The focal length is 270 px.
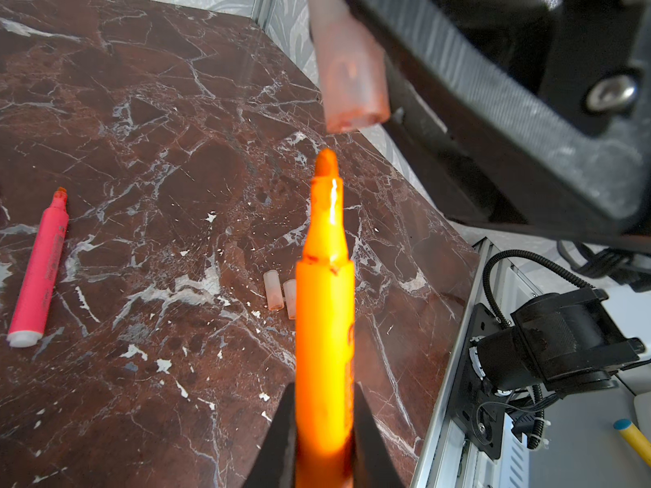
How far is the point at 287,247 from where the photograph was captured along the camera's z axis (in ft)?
1.063

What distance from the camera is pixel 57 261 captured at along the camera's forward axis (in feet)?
0.670

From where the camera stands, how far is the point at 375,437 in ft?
0.206

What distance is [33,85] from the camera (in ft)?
0.903

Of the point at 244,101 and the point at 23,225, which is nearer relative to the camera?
the point at 23,225

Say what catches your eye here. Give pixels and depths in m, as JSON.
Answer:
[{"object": "pale pink pen cap", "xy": [352, 84], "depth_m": 0.058}, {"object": "orange pen", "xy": [324, 295], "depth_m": 0.062}]

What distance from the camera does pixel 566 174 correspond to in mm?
56

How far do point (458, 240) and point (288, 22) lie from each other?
0.614m

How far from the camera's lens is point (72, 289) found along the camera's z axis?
0.205 meters

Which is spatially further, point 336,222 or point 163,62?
point 163,62

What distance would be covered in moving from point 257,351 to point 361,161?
0.385 meters

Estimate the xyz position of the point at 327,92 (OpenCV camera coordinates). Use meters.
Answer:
(0.001, -0.032, 0.061)

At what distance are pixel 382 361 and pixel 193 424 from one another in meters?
0.191

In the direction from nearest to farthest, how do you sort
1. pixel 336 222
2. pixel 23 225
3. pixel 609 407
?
pixel 336 222, pixel 23 225, pixel 609 407

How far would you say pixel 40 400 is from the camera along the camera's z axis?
16.8 centimetres

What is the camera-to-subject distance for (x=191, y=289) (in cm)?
24.6

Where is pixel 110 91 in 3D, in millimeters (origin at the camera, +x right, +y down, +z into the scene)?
(-251, -167, 319)

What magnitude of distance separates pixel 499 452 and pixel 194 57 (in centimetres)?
64.8
